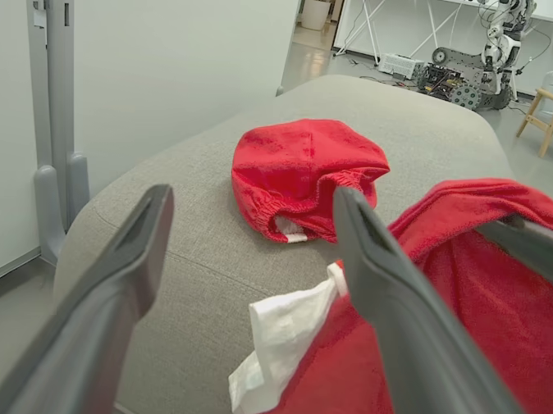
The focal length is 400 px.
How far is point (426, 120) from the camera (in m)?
0.846
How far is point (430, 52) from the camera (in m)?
3.740
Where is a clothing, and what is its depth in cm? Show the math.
Location: (300, 158)
Opposite edges: (232, 182), (375, 179)
Size in pixels = sqrt((375 - 232)^2 + (182 - 179)^2) = 143 px
True size: about 13.6 cm
Distance from the camera = focal length * true size / size in pixels = 400 * 13.6 / 143 = 38.0 cm
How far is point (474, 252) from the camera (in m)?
0.163
